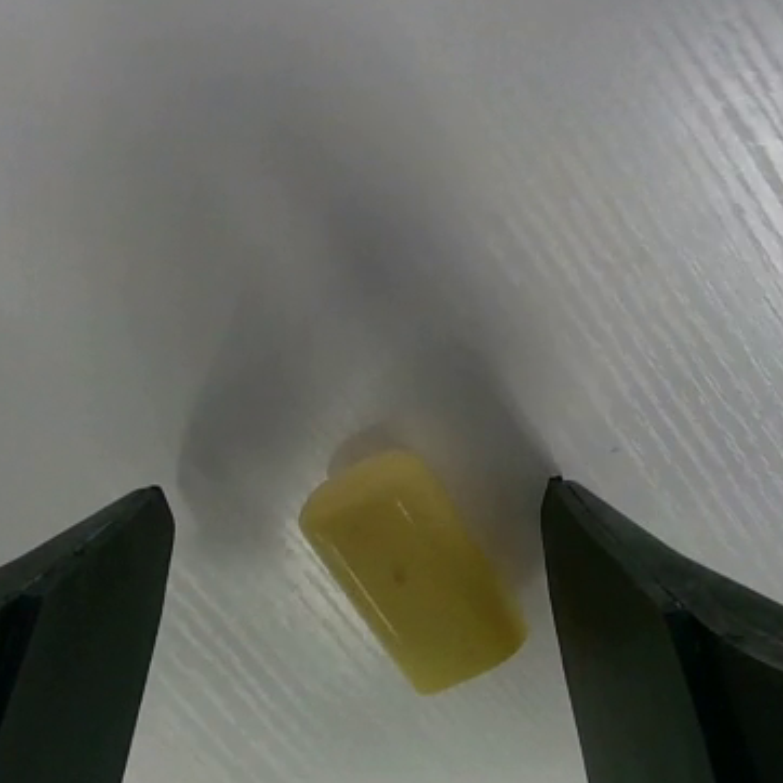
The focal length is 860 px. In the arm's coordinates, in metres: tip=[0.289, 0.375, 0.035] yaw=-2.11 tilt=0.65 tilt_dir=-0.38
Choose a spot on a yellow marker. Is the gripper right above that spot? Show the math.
Yellow marker: pixel (383, 524)
Where the gripper would land: (354, 501)
Gap right in the image: about 0.006 m
Gap up in the image: about -0.001 m
Image right, in the arm's axes = (cos(yaw), sin(yaw)) = (cos(-2.11), sin(-2.11)) = (-0.513, -0.858)
Image up, in the arm's axes = (-sin(yaw), cos(yaw)) = (0.858, -0.513)
Move = gap right * image right + gap up * image up = 0.006 * (-0.513, -0.858) + (-0.001) * (0.858, -0.513) = (-0.004, -0.005) m
Goal = tip + move = (0.289, 0.375) + (-0.004, -0.005) = (0.285, 0.370) m
Distance to move = sqrt((-0.004)^2 + (-0.005)^2) = 0.006 m
Lined up (within 0.02 m)? 0.006 < 0.02, so yes
